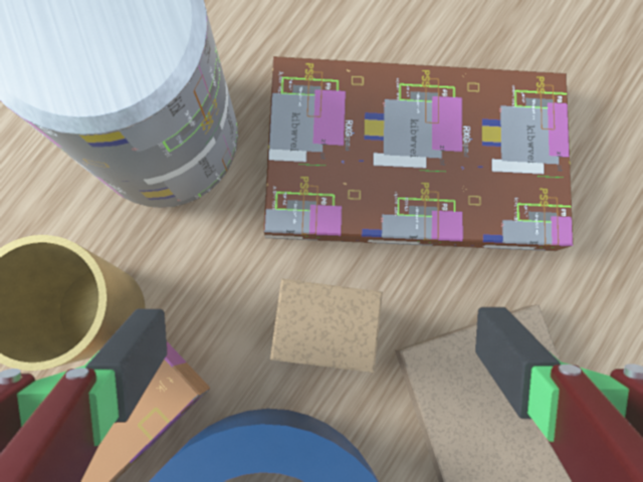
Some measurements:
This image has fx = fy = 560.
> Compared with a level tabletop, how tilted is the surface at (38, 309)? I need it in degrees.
87
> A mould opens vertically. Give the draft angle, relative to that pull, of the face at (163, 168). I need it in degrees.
0
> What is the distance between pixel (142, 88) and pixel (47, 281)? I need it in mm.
119
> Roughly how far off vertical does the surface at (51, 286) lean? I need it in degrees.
3
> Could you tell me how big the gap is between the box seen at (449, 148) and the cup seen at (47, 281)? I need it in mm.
64
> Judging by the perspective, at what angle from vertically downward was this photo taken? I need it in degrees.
10
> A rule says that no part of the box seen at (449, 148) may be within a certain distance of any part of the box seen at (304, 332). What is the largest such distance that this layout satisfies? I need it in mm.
27
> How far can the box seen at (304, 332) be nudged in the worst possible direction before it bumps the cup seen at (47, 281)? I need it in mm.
62
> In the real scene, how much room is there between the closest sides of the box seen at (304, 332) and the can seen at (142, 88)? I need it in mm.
62
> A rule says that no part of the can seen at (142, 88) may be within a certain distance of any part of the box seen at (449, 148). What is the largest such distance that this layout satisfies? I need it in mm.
16
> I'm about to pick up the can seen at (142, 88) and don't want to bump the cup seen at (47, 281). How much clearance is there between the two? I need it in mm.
29
